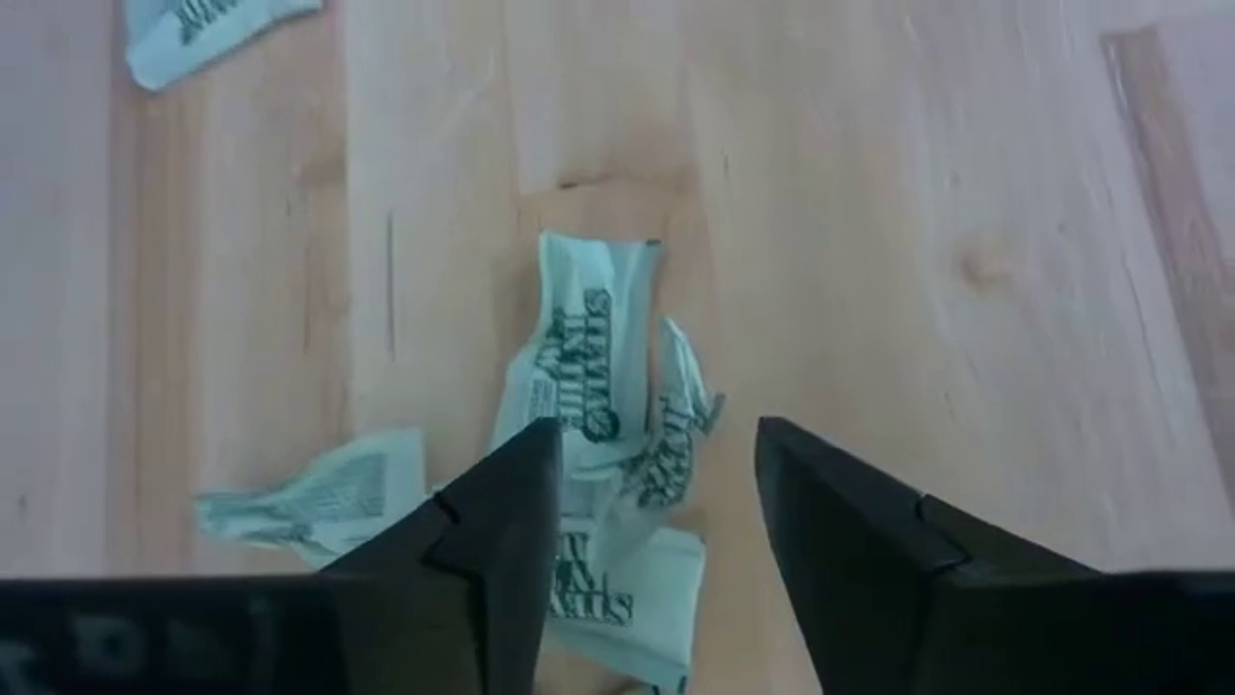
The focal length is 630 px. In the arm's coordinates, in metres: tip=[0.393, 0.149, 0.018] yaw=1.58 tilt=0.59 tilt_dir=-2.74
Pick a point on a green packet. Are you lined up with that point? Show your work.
Green packet: pixel (576, 373)
Where the gripper would land: (690, 452)
Gap right in the image ≈ -0.024 m
Gap up in the image ≈ 0.016 m
Image right, in the arm's axes = (cos(yaw), sin(yaw)) = (cos(1.58), sin(1.58)) = (-0.009, 1.000)
Image up, in the arm's axes = (-sin(yaw), cos(yaw)) = (-1.000, -0.009)
Move = gap right · image right + gap up · image up = -0.024 · (-0.009, 1.000) + 0.016 · (-1.000, -0.009) = (-0.016, -0.024) m
Goal = tip + move = (0.393, 0.149) + (-0.016, -0.024) = (0.377, 0.125) m
Distance to move = √((-0.016)² + (-0.024)²) = 0.029 m
Lined up (within 0.02 m)? 0.029 ≥ 0.02, so no
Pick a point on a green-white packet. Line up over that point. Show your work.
Green-white packet: pixel (357, 491)
Where the gripper would land: (690, 452)
Gap right in the image ≈ -0.074 m
Gap up in the image ≈ -0.009 m
Image right, in the arm's axes = (cos(yaw), sin(yaw)) = (cos(1.58), sin(1.58)) = (-0.009, 1.000)
Image up, in the arm's axes = (-sin(yaw), cos(yaw)) = (-1.000, -0.009)
Move = gap right · image right + gap up · image up = -0.074 · (-0.009, 1.000) + (-0.009) · (-1.000, -0.009) = (0.010, -0.074) m
Goal = tip + move = (0.393, 0.149) + (0.010, -0.074) = (0.403, 0.075) m
Distance to move = √(0.010² + (-0.074)²) = 0.075 m
Already lined up (within 0.02 m)? 0.075 ≥ 0.02, so no
